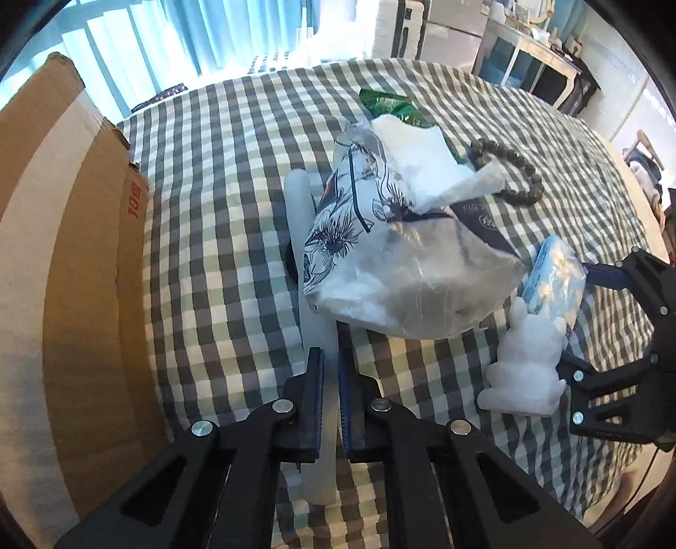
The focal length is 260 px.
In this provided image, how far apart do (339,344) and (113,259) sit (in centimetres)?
12.9

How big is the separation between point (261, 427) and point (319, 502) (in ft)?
0.26

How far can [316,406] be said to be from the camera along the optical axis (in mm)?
77

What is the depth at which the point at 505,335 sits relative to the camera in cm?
12.4

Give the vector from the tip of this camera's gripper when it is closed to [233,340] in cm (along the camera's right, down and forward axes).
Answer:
(-5.0, -0.8, 0.0)

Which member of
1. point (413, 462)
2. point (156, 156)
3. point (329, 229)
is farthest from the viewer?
point (156, 156)

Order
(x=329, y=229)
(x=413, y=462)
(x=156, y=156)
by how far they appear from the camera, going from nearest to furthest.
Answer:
(x=413, y=462) < (x=329, y=229) < (x=156, y=156)

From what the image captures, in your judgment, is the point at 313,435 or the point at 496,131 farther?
the point at 496,131

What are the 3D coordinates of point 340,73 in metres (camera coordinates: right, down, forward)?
(0.013, -0.218, 0.194)

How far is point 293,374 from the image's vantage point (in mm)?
130

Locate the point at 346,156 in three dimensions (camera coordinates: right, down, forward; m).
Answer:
(0.009, -0.062, 0.109)

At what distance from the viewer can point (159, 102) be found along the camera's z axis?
176mm

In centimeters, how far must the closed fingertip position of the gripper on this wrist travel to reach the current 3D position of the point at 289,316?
3.0

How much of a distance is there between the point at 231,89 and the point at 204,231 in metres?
0.16

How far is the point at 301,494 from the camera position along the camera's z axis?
0.356 feet

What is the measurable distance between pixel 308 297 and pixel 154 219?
14.2 cm

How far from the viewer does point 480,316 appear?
0.07m

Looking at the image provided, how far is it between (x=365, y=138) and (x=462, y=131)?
16.5 centimetres

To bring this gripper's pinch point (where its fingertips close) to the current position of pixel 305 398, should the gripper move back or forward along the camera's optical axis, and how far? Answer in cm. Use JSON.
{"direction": "back", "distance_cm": 5.1}

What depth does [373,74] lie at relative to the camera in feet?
0.64

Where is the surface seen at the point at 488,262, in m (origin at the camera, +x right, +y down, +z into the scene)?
(0.047, -0.008, 0.065)

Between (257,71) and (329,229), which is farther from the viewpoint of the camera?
(257,71)

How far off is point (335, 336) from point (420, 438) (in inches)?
2.83

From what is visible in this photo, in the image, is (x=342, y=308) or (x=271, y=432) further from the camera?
(x=342, y=308)

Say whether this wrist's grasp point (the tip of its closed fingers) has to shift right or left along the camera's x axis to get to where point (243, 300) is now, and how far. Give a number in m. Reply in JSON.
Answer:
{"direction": "left", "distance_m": 0.045}

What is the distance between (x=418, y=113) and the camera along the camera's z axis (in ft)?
0.49

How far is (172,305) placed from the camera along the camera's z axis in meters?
0.13
